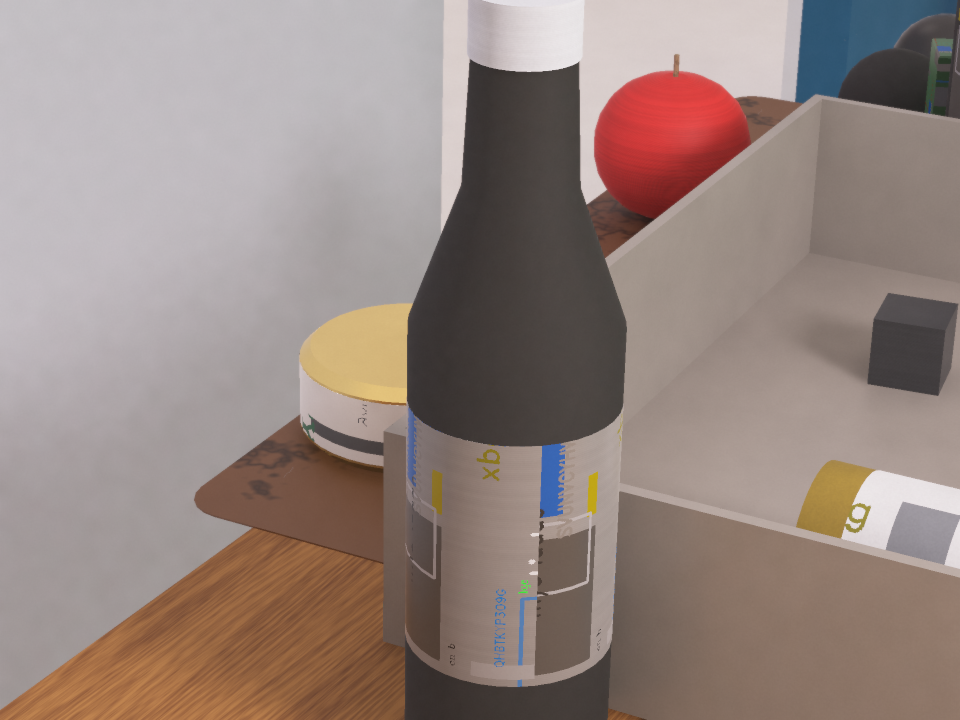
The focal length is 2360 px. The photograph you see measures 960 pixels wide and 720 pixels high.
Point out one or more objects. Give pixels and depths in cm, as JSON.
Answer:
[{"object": "cube", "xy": [912, 344], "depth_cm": 91.6}]

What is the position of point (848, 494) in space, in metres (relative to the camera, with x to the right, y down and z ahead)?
(0.115, 0.042, 0.738)

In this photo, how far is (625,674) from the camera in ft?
2.339

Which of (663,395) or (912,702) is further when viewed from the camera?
(663,395)

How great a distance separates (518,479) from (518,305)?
0.159 ft

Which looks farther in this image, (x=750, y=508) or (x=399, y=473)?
(x=750, y=508)

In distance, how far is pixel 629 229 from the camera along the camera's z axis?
42.67 inches

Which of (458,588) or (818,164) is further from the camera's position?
(818,164)

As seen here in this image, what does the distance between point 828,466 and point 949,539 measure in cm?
4.9

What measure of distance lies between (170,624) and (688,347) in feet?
0.885

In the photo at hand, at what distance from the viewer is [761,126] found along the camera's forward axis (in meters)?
1.219

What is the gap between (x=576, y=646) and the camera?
0.660 metres

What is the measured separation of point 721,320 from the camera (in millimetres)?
967

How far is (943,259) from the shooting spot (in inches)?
40.35

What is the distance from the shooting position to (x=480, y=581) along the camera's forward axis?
0.645 metres

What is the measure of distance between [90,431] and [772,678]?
0.629 metres

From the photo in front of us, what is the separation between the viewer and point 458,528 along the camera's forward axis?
642mm

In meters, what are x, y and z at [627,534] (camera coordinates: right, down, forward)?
(0.043, 0.051, 0.694)
